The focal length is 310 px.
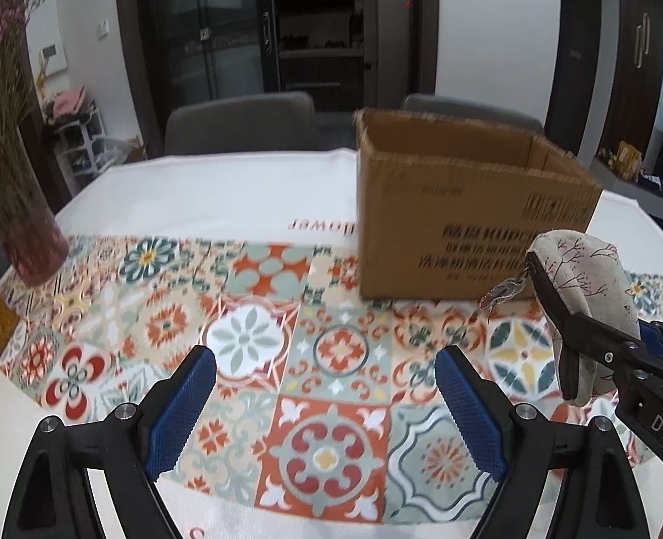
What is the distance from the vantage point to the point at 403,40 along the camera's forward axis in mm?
1136

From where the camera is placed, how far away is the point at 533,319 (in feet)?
0.91

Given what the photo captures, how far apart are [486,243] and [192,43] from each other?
166.5cm

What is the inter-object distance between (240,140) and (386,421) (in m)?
0.62

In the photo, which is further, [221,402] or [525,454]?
[221,402]

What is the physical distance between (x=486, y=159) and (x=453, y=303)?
18.6 cm

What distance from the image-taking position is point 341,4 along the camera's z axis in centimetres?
233.8

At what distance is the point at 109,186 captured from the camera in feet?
1.82

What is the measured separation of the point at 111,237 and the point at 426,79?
129.2 centimetres

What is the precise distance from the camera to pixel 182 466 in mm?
185

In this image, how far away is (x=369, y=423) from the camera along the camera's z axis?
0.713 feet

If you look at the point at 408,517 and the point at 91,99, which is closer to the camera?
the point at 408,517

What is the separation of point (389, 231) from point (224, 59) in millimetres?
1511

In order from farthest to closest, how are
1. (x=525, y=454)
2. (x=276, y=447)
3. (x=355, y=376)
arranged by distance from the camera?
(x=355, y=376) > (x=276, y=447) > (x=525, y=454)

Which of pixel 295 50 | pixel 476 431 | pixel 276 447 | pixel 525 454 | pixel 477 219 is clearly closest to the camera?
pixel 525 454

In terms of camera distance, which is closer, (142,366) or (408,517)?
(408,517)

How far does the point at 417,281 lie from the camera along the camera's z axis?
28.2 centimetres

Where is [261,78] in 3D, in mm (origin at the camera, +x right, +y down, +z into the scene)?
(-340, -942, 1275)

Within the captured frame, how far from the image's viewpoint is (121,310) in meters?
0.30

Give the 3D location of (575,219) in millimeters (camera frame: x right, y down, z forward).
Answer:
(227, -46, 215)

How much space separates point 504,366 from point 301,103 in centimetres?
59.7

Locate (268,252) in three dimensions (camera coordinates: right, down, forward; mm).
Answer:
(-76, -20, 366)

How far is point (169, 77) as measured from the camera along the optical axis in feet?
4.14
